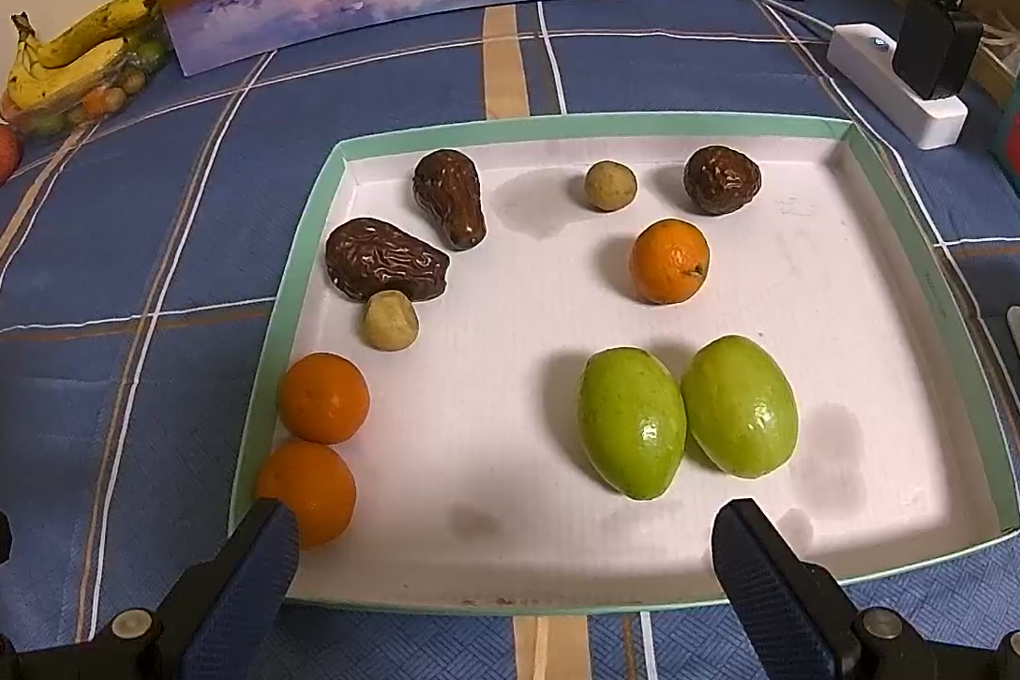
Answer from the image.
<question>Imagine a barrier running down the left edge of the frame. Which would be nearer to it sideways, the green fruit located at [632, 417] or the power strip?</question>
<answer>The green fruit.</answer>
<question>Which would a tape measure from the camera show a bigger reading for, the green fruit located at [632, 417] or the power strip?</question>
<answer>The power strip.</answer>
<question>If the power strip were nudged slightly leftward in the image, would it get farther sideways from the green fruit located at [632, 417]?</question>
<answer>No.</answer>
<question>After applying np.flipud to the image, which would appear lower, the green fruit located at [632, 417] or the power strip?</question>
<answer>The power strip.</answer>
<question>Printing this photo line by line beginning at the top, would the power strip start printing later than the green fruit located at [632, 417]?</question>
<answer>No.</answer>
